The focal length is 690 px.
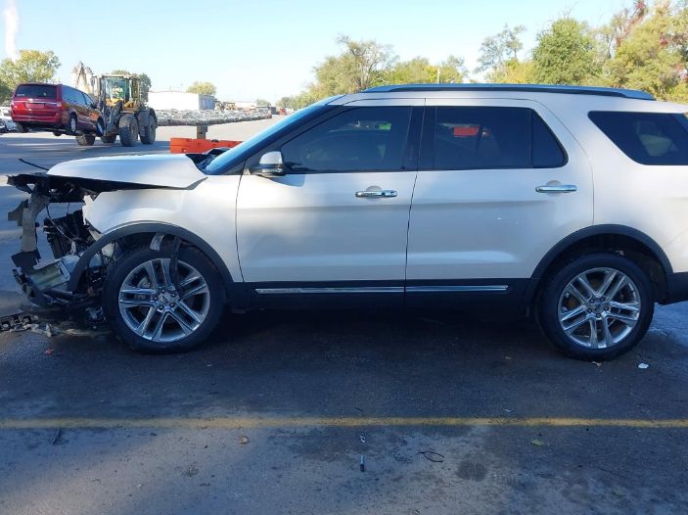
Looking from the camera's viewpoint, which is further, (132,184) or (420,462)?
(132,184)

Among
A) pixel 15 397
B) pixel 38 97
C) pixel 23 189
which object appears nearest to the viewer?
pixel 15 397

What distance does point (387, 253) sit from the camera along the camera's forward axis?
15.7 feet

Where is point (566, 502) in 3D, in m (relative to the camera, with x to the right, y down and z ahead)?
(1.04, 1.14, 3.20)

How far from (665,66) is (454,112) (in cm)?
5410

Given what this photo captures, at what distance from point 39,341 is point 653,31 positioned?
2269 inches

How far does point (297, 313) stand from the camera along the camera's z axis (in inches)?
236

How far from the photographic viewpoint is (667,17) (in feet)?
175

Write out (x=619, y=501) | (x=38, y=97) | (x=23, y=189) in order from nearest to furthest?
(x=619, y=501)
(x=23, y=189)
(x=38, y=97)

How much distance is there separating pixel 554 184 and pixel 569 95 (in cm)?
73

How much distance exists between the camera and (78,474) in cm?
345

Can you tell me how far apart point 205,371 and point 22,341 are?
1.56 metres

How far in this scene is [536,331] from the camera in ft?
18.6

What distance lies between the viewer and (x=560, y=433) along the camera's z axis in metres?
3.88

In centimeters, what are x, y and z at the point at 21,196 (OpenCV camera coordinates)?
(-594, -113, 1289)

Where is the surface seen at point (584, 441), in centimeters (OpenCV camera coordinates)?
(133, 101, 378)

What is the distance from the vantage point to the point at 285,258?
15.7ft

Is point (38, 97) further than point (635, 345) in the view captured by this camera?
Yes

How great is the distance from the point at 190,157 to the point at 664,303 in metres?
3.80

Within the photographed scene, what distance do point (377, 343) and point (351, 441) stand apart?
1575 millimetres

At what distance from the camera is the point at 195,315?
4.92 meters

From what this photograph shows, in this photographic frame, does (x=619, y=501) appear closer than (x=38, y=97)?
Yes

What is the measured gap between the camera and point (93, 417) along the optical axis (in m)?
4.05
